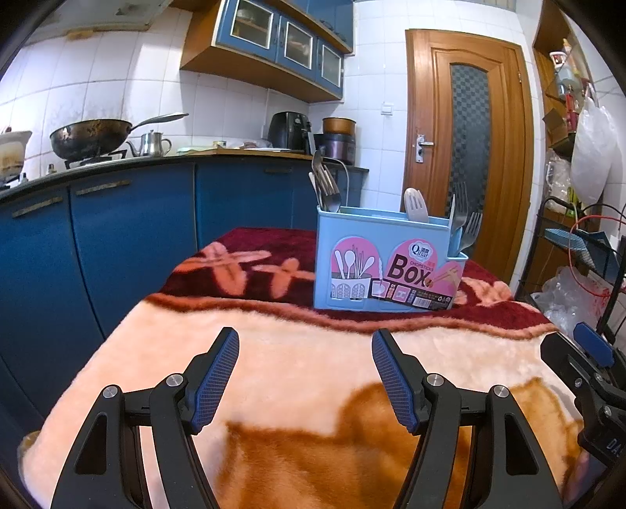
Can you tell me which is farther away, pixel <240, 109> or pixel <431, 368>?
Measured from the camera, the farther of pixel <240, 109> and pixel <431, 368> is pixel <240, 109>.

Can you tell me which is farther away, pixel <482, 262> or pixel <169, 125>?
Measured from the camera, the farther of pixel <482, 262> and pixel <169, 125> is pixel <482, 262>.

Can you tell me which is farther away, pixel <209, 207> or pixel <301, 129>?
Measured from the camera, the farther of pixel <209, 207> and pixel <301, 129> is pixel <301, 129>.

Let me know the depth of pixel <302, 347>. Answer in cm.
Relative to the camera, pixel <302, 347> sits at a depth of 20.3 cm.

